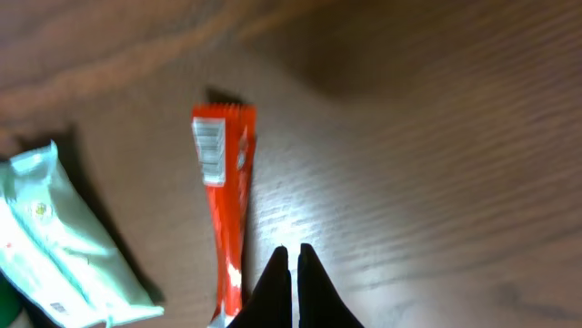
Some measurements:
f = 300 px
Prompt: From the camera, how far is the spot at column 410, row 160 in cm? Reply in plain English.
Response: From the viewpoint of this photo, the spot at column 410, row 160 is 15.8 cm away.

Prompt: From the camera, how far is the spot at column 389, row 46 in cm? Reply in plain English.
Response: From the viewpoint of this photo, the spot at column 389, row 46 is 14.3 cm away.

Prompt: From the camera, how far is the spot at column 104, row 300 in cm? Reply in plain English.
Response: From the viewpoint of this photo, the spot at column 104, row 300 is 18.6 cm away.

